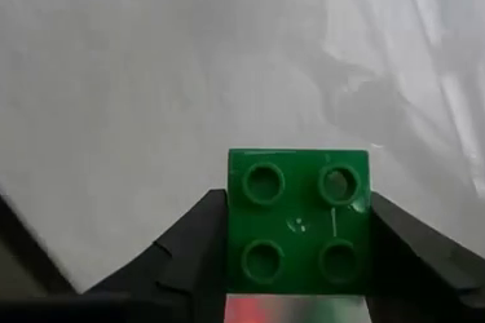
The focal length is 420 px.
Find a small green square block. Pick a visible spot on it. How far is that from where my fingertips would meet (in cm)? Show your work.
Where the fingertips would meet: at (295, 211), depth ≈ 10.9 cm
Small green square block: at (296, 189), depth ≈ 9.2 cm
Ahead = object depth − fingertip depth = 9.2 − 10.9 = -1.7 cm
Right of the fingertips ≈ -0.1 cm
Down from the fingertips ≈ -0.8 cm
Straight-line distance = √(ahead² + right² + down²) = √((-1.7)² + (-0.1)² + (-0.8)²) = 1.9 cm
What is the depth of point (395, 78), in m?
0.255
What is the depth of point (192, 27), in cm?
23.9
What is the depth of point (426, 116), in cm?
26.6
